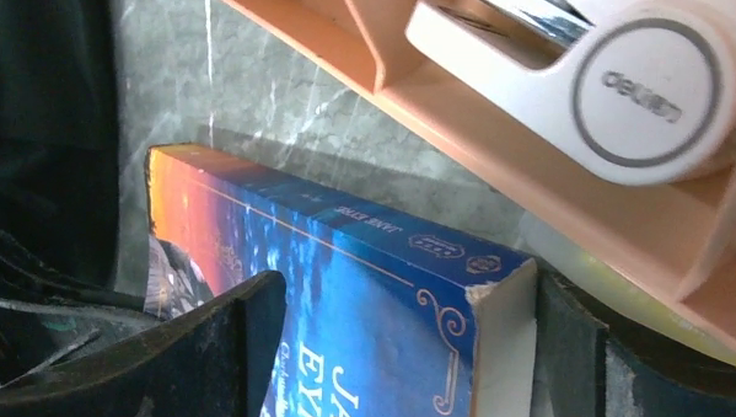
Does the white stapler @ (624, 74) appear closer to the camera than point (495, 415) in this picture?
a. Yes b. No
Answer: a
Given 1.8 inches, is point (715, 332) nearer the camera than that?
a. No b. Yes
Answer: a
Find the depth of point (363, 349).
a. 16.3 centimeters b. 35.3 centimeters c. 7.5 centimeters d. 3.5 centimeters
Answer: a
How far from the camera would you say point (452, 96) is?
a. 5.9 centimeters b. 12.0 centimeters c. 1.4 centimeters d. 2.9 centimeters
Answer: b
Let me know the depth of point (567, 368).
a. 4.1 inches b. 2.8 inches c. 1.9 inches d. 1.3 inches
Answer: a
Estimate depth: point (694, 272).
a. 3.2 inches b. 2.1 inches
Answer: a
